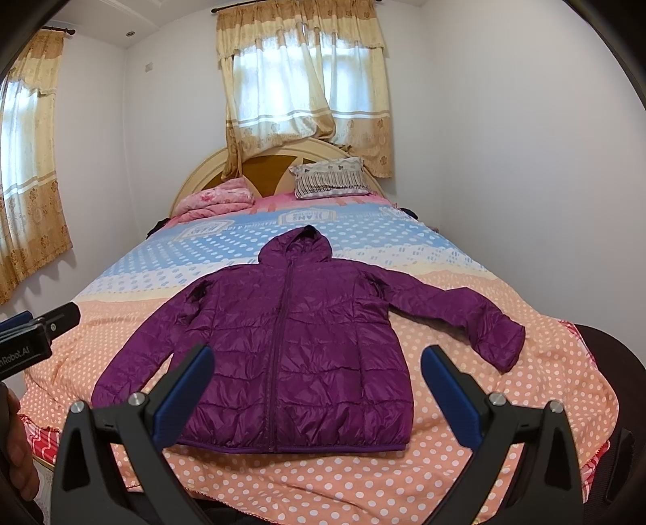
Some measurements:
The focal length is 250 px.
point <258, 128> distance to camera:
1.7 m
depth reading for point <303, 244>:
0.8 m
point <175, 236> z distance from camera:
1.2 m
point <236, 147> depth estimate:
1.8 m
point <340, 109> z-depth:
1.7 m
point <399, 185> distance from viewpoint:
2.0 m
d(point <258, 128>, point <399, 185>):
1.3 m
